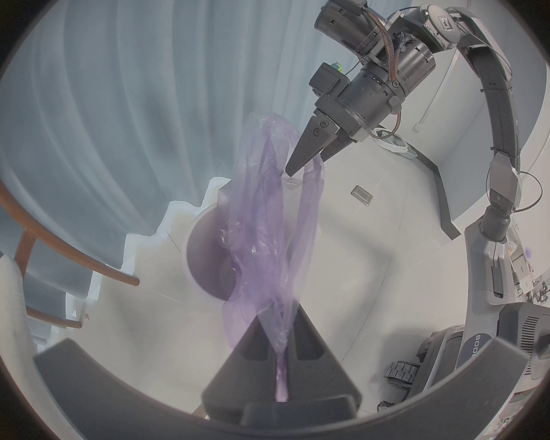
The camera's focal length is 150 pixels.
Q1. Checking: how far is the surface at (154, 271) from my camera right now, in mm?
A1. 430 mm

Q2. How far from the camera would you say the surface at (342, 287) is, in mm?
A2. 492 mm

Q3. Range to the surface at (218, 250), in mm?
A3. 423 mm

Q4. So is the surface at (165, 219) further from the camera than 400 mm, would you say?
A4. yes

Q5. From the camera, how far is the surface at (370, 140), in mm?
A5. 1308 mm

